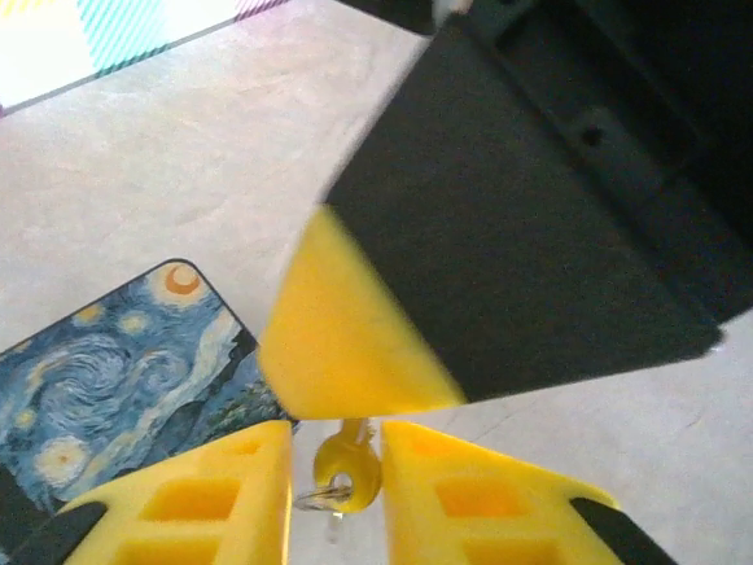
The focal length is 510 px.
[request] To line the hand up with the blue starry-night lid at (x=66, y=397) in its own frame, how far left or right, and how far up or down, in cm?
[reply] left: 13.7; down: 10.7
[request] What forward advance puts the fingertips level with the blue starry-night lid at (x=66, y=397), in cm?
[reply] 13.4
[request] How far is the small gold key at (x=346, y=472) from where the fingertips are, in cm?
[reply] 0.6
